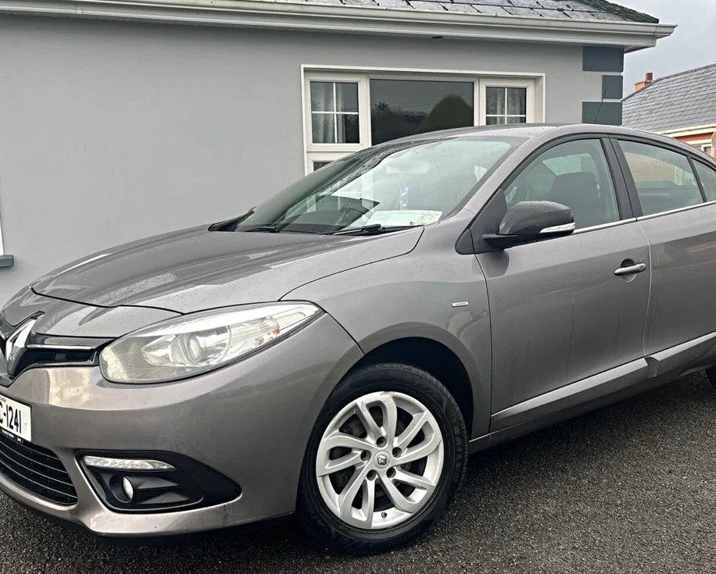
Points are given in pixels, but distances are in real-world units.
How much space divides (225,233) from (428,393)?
4.40ft

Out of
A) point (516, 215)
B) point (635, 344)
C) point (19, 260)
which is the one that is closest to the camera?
point (516, 215)

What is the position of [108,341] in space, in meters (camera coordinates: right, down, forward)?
(-0.78, 0.17, 2.30)

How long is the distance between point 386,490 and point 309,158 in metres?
4.71

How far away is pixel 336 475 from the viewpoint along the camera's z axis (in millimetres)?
2537

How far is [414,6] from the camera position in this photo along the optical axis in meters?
6.97

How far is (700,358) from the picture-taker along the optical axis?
3.82 metres

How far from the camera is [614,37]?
24.5 feet

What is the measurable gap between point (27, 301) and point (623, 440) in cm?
284

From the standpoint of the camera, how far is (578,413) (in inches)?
128

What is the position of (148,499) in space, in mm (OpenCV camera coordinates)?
(-637, 648, 2231)

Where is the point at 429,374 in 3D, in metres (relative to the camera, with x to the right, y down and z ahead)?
(0.27, 0.33, 2.71)

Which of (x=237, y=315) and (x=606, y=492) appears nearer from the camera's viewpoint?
(x=237, y=315)

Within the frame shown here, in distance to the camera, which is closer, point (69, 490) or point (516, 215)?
point (69, 490)

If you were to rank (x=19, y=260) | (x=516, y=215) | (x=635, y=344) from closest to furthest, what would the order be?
1. (x=516, y=215)
2. (x=635, y=344)
3. (x=19, y=260)

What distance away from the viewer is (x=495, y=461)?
3472mm

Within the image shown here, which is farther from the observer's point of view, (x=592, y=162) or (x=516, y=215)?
(x=592, y=162)

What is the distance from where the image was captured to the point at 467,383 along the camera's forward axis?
2794 millimetres

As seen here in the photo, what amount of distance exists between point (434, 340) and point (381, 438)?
41cm

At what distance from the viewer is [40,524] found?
293 centimetres

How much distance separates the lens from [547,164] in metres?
3.28

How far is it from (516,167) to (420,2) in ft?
14.9

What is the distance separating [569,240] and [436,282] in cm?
81
